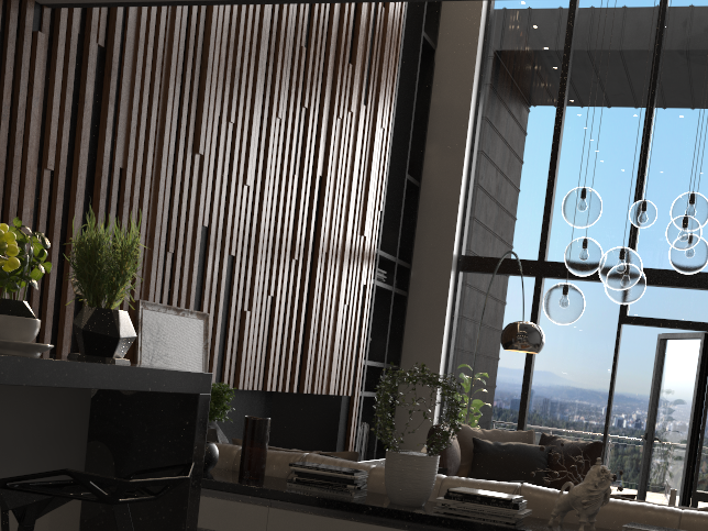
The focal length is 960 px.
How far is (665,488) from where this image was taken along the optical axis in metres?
9.20

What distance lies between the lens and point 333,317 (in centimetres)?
775

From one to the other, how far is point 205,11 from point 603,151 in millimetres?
5047

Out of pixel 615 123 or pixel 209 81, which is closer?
pixel 209 81

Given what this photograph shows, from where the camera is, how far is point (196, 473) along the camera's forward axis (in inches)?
87.9

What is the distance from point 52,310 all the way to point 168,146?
4.28 feet

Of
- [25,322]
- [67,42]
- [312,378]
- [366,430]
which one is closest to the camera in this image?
[25,322]

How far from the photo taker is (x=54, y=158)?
4.64m

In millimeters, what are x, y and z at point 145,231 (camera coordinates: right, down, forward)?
(-1118, -170, 5366)

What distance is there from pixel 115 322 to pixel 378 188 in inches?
252

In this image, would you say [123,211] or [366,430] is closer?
[123,211]

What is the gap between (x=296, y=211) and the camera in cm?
705

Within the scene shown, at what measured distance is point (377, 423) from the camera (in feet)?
12.5

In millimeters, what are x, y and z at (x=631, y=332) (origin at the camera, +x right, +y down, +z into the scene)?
(7618, 1804, 26232)

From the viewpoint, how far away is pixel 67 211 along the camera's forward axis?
15.7ft

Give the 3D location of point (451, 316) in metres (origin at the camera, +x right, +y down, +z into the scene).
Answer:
(0.99, 0.51, 9.86)

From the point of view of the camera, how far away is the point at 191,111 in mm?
5720

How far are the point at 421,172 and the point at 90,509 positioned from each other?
26.1 ft

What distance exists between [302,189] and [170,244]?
1.70 meters

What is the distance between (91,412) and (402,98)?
769cm

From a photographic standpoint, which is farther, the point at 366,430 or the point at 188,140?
the point at 366,430

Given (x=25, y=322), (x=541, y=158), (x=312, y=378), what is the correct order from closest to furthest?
(x=25, y=322), (x=312, y=378), (x=541, y=158)

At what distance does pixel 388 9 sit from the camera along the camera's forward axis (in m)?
8.37
